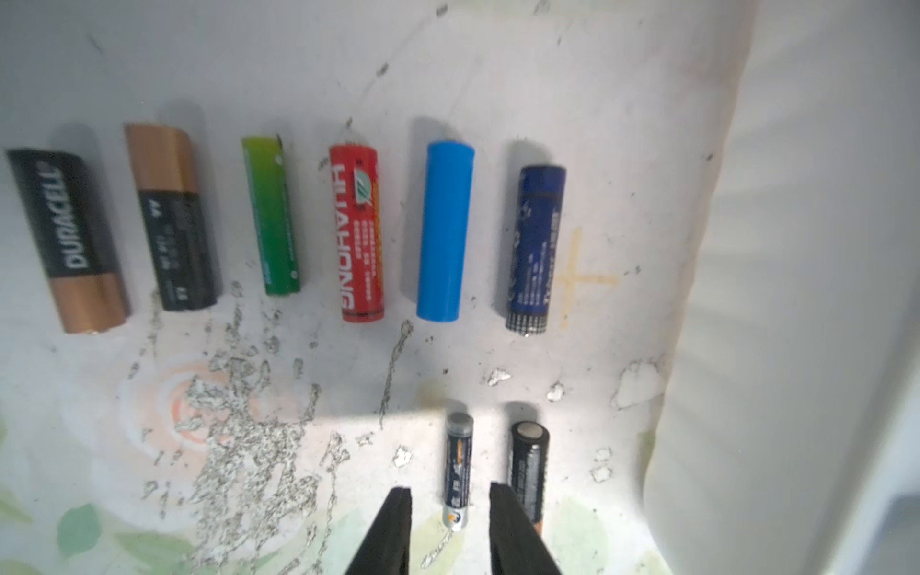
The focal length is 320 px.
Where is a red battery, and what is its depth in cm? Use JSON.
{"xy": [352, 160], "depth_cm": 8.7}
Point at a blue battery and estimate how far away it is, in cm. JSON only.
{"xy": [541, 184], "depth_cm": 9.2}
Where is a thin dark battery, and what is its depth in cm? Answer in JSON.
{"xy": [458, 422], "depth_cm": 11.6}
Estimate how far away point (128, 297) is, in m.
0.106
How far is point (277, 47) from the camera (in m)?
0.091
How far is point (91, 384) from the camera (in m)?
0.113
